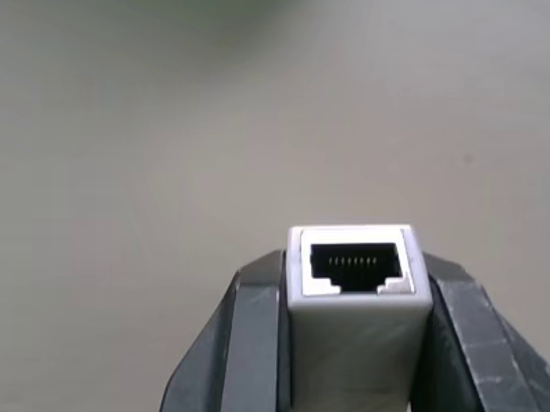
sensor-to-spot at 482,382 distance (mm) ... 61
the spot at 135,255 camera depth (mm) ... 115
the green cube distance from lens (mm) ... green cube not visible
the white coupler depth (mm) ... 75
